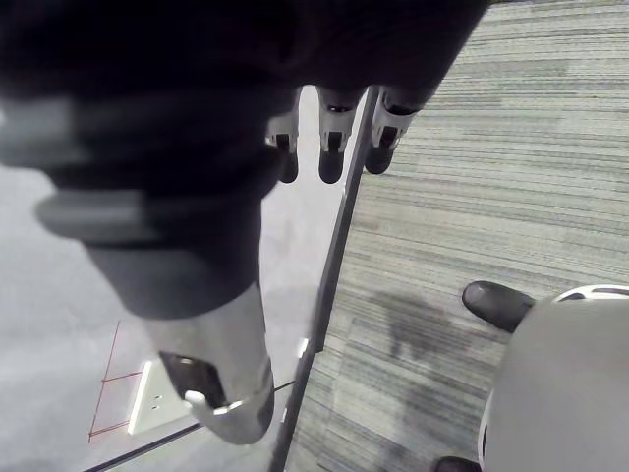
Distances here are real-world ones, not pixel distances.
Determine the distance from the spot at (318, 434) to the spot at (532, 406).
644 mm.

please estimate depth for the spot at (198, 221)
43 mm.

The spot at (385, 197) is less than 300 mm from camera, true? (Y/N)
N.

Is the spot at (318, 434) farther from the camera than the spot at (532, 406)? (Y/N)
Y.

How much is the distance from the spot at (198, 221) to the spot at (284, 396)?
667 mm.

Say the depth of the spot at (571, 72).
539 mm.

